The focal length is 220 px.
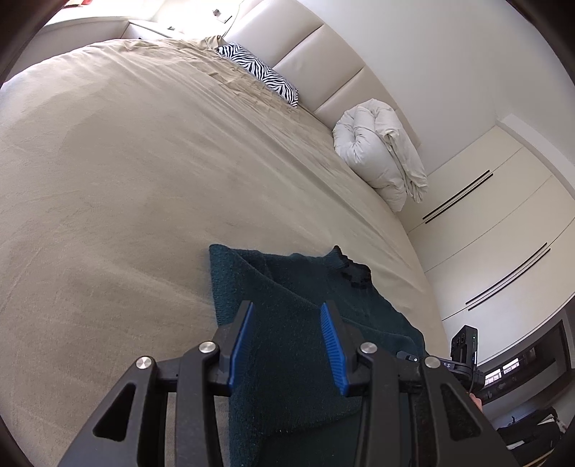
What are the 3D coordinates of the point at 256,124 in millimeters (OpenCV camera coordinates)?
(-73, -283, 438)

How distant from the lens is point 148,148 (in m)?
0.172

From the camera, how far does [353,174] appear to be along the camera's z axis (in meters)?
1.031

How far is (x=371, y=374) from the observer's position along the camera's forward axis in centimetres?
6.0

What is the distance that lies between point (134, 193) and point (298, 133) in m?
0.723

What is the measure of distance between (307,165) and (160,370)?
21.73 inches

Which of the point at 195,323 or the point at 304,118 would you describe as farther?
the point at 304,118

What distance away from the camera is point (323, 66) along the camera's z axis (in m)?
1.117

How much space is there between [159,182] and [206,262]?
0.086 meters

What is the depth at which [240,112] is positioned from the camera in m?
0.407

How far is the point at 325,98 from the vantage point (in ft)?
4.286

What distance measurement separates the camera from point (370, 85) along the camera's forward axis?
122.0cm

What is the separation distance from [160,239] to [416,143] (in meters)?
2.217

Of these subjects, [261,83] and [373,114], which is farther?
[373,114]

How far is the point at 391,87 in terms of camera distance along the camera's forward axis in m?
1.278

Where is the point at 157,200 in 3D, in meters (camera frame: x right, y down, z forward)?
(-0.108, -0.040, 0.155)

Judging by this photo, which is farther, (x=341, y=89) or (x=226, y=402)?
(x=341, y=89)

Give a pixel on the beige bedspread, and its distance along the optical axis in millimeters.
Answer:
[144, 180], 152 millimeters
